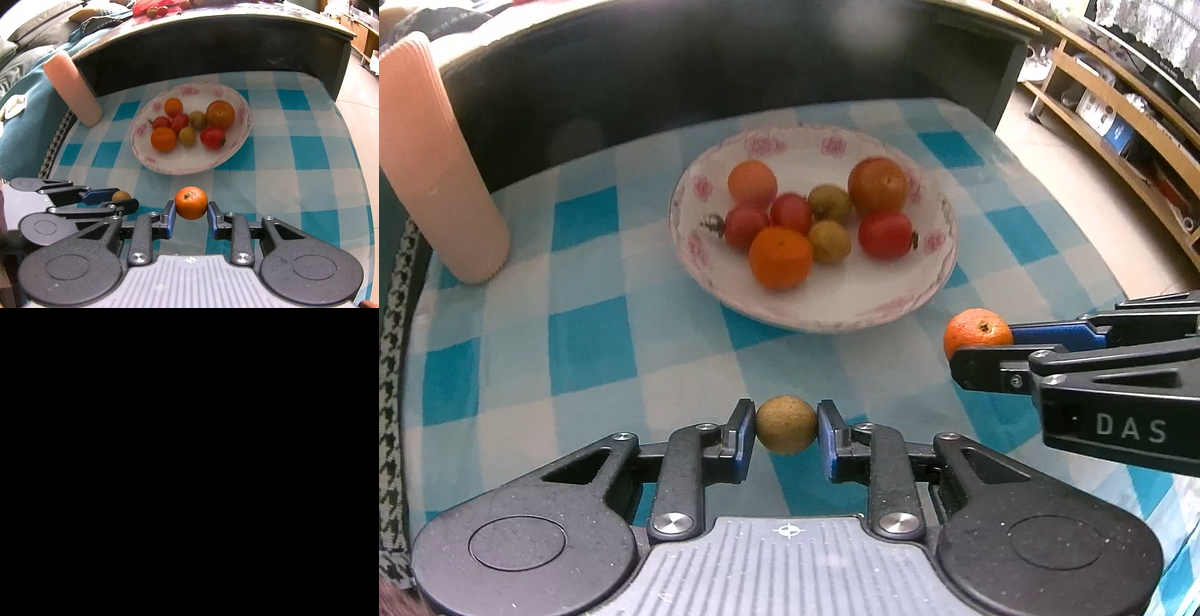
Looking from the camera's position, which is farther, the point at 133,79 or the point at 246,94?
the point at 133,79

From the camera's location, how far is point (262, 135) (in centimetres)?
24.3

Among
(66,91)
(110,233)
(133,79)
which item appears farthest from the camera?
(133,79)

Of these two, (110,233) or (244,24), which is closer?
(110,233)

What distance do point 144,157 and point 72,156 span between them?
0.20 meters

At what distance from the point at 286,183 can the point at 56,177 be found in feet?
1.37

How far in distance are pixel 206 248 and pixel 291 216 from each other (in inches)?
4.23

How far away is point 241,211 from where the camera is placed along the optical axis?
198 mm

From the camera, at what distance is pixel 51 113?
0.29 meters

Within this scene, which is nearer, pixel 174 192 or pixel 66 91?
pixel 174 192

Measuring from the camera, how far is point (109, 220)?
0.08 m

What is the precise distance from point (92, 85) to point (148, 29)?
0.768ft

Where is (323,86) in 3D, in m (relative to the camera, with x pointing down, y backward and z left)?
(-0.162, -0.261, -0.274)

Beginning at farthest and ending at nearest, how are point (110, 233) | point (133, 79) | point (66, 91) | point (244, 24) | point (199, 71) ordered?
point (133, 79), point (199, 71), point (66, 91), point (244, 24), point (110, 233)

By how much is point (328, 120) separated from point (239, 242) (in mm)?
282

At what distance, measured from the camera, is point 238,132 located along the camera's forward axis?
0.23 m

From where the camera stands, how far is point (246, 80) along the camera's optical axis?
1.005 feet

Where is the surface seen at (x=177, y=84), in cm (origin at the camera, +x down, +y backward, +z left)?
(-17.2, -34.9, 3.0)

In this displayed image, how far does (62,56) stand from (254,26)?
1.137 ft

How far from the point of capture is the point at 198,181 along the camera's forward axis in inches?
9.12

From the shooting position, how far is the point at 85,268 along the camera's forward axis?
0.04 meters

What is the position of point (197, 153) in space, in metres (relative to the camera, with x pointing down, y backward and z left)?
(-0.017, -0.246, -0.009)

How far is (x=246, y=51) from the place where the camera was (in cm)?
27.3
